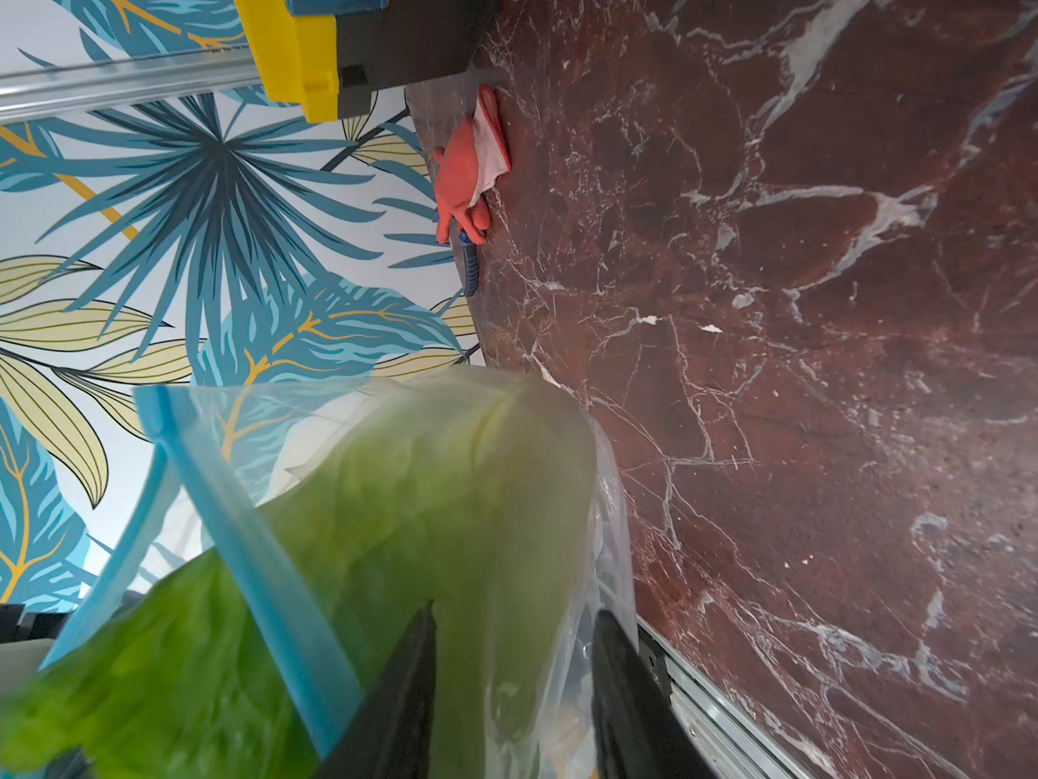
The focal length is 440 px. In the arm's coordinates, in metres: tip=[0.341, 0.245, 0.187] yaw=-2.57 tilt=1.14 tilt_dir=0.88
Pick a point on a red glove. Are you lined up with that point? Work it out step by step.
Red glove: pixel (457, 158)
Where the gripper would land if it went straight down: (972, 381)
Gap right in the picture: about -0.422 m
Gap up in the picture: about -0.044 m (measured in the arm's xy plane; from this camera angle, the point appears above the landing spot)
Picture right, in the arm's axes = (cos(yaw), sin(yaw)) = (cos(-2.57), sin(-2.57)) = (-0.841, -0.541)
Picture up, in the arm's axes = (-sin(yaw), cos(yaw)) = (0.541, -0.841)
Move = gap right * picture right + gap up * picture up = -0.422 * (-0.841, -0.541) + (-0.044) * (0.541, -0.841) = (0.331, 0.265) m
Target = tip + move = (0.341, 0.245) + (0.331, 0.265) = (0.672, 0.510) m
Distance to move = sqrt(0.331^2 + 0.265^2) = 0.424 m
Lined up (within 0.02 m)? 0.424 >= 0.02, so no
